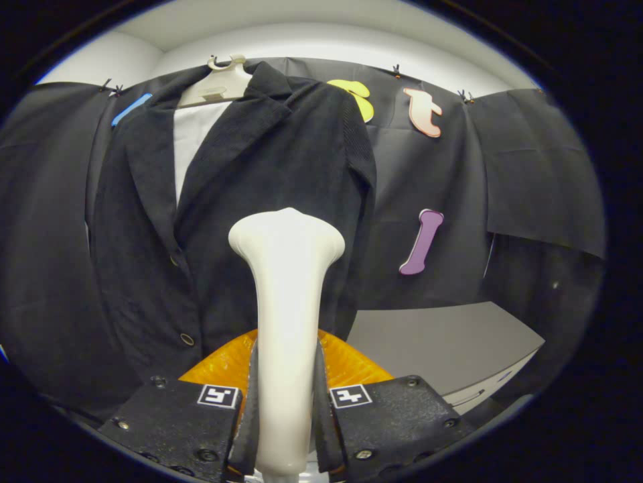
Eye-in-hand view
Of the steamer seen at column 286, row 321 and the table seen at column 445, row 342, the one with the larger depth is the table.
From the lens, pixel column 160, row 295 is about 21 centimetres away.
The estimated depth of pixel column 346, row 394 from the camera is 6 centimetres.
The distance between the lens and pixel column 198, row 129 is 21 centimetres.
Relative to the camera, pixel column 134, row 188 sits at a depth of 19 centimetres.
